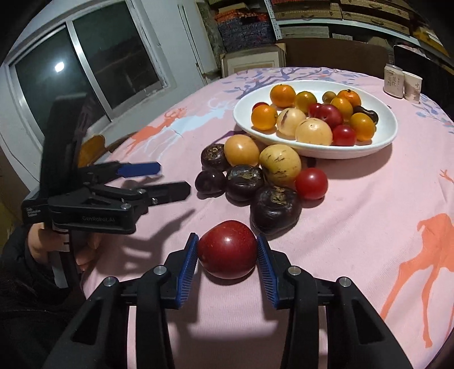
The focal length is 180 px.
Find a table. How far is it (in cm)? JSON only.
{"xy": [369, 227], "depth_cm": 11.0}
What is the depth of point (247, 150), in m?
0.182
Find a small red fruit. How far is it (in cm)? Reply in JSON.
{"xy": [311, 184], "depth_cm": 13.7}
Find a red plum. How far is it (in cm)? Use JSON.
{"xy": [227, 249], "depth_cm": 10.1}
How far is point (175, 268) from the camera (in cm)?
7.9
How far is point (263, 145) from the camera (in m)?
0.192
